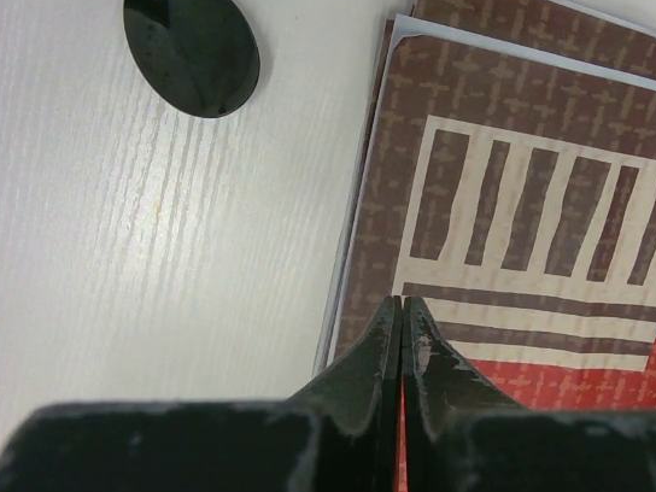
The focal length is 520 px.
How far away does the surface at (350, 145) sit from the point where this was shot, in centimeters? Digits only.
20.5
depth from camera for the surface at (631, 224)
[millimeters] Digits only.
220
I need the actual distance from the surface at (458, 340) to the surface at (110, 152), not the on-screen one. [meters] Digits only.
0.162
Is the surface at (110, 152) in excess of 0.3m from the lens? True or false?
False
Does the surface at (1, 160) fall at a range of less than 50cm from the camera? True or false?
True
